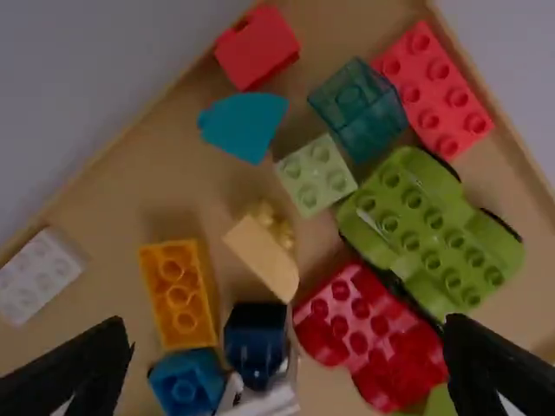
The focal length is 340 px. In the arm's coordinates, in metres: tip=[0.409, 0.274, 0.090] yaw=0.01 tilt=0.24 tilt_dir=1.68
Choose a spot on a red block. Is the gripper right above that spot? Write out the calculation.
Red block: pixel (256, 47)
Where the gripper would land: (290, 244)
Gap right in the picture ≈ -0.014 m
Gap up in the picture ≈ 0.093 m
Picture right, in the arm's axes = (cos(yaw), sin(yaw)) = (cos(0.01), sin(0.01)) = (1.000, 0.010)
Picture up, in the arm's axes = (-sin(yaw), cos(yaw)) = (-0.010, 1.000)
Move = gap right · picture right + gap up · picture up = -0.014 · (1.000, 0.010) + 0.093 · (-0.010, 1.000) = (-0.015, 0.093) m
Goal = tip + move = (0.409, 0.274) + (-0.015, 0.093) = (0.394, 0.367) m
Distance to move = √((-0.015)² + 0.093²) = 0.094 m
Lined up (within 0.02 m)? 0.094 ≥ 0.02, so no
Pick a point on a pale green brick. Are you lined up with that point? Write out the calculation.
Pale green brick: pixel (316, 174)
Where the gripper would land: (290, 244)
Gap right in the picture ≈ 0.013 m
Gap up in the picture ≈ 0.036 m
Picture right, in the arm's axes = (cos(yaw), sin(yaw)) = (cos(0.01), sin(0.01)) = (1.000, 0.010)
Picture up, in the arm's axes = (-sin(yaw), cos(yaw)) = (-0.010, 1.000)
Move = gap right · picture right + gap up · picture up = 0.013 · (1.000, 0.010) + 0.036 · (-0.010, 1.000) = (0.013, 0.036) m
Goal = tip + move = (0.409, 0.274) + (0.013, 0.036) = (0.422, 0.310) m
Distance to move = √(0.013² + 0.036²) = 0.038 m
Lined up (within 0.02 m)? 0.038 ≥ 0.02, so no
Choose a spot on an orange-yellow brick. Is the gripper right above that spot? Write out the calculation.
Orange-yellow brick: pixel (180, 295)
Where the gripper would land: (290, 244)
Gap right in the picture ≈ -0.061 m
Gap up in the picture ≈ -0.031 m
Picture right, in the arm's axes = (cos(yaw), sin(yaw)) = (cos(0.01), sin(0.01)) = (1.000, 0.010)
Picture up, in the arm's axes = (-sin(yaw), cos(yaw)) = (-0.010, 1.000)
Move = gap right · picture right + gap up · picture up = -0.061 · (1.000, 0.010) + (-0.031) · (-0.010, 1.000) = (-0.061, -0.032) m
Goal = tip + move = (0.409, 0.274) + (-0.061, -0.032) = (0.348, 0.242) m
Distance to move = √((-0.061)² + (-0.032)²) = 0.069 m
Lined up (within 0.02 m)? 0.069 ≥ 0.02, so no
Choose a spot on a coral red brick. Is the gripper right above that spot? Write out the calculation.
Coral red brick: pixel (434, 90)
Where the gripper would land: (290, 244)
Gap right in the picture ≈ 0.071 m
Gap up in the picture ≈ 0.076 m
Picture right, in the arm's axes = (cos(yaw), sin(yaw)) = (cos(0.01), sin(0.01)) = (1.000, 0.010)
Picture up, in the arm's axes = (-sin(yaw), cos(yaw)) = (-0.010, 1.000)
Move = gap right · picture right + gap up · picture up = 0.071 · (1.000, 0.010) + 0.076 · (-0.010, 1.000) = (0.070, 0.077) m
Goal = tip + move = (0.409, 0.274) + (0.070, 0.077) = (0.479, 0.351) m
Distance to move = √(0.070² + 0.077²) = 0.104 m
Lined up (within 0.02 m)? 0.104 ≥ 0.02, so no
